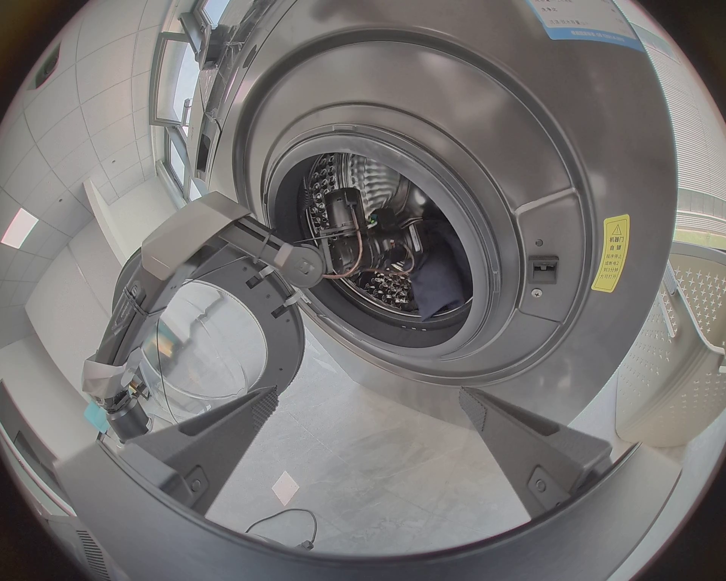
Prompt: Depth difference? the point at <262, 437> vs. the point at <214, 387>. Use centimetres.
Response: 25.7 centimeters.

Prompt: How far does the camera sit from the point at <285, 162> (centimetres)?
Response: 17.6 centimeters.

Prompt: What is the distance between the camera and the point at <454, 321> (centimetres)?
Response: 27.6 centimeters.

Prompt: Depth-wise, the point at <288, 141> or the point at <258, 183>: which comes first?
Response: The point at <288, 141>.

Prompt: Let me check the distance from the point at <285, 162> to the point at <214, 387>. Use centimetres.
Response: 48.8 centimeters.

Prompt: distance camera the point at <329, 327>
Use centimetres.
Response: 43.2 centimeters.

